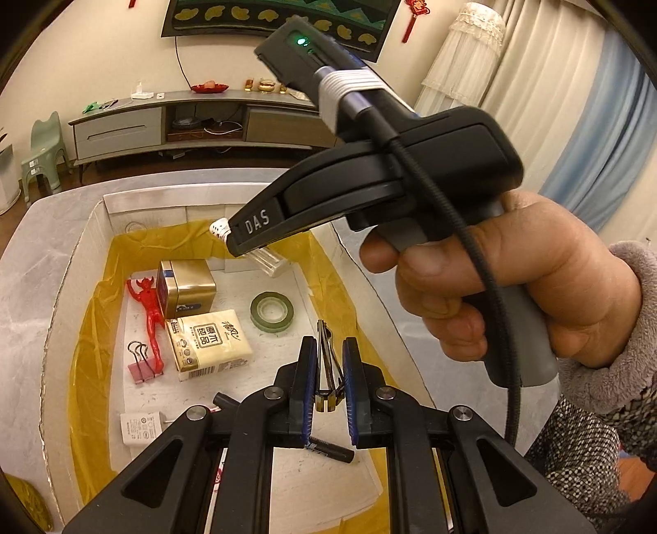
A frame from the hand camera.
What distance is the spot at (313, 206) from the camera at?
(A) 0.07 meters
(B) 0.03 meters
A
How far does the spot at (300, 94) lie from the point of view of this shot?
(A) 2.70 meters
(B) 1.32 meters
B
Depth reading at the spot at (304, 275)?
(A) 0.56 meters
(B) 0.30 meters
B
Distance of the spot at (452, 106) from the lens?
(A) 0.62 meters
(B) 6.35 meters
(C) 2.92 meters
(D) 1.35 meters
D
